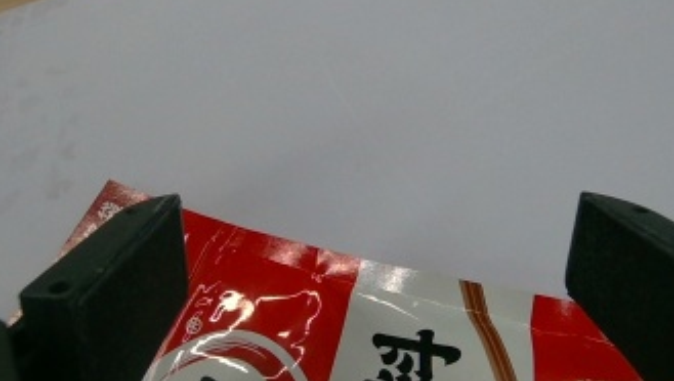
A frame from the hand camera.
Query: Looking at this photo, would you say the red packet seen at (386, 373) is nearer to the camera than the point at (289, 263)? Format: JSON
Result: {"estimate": true}
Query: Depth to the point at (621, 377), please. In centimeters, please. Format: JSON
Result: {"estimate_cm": 12.6}
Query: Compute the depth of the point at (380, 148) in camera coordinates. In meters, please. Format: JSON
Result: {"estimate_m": 0.202}
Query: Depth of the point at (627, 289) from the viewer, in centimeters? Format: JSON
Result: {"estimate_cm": 8.2}
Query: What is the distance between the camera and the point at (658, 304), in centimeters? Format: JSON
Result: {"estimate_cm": 7.5}
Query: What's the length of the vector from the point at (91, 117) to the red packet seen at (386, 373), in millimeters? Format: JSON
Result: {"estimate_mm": 191}
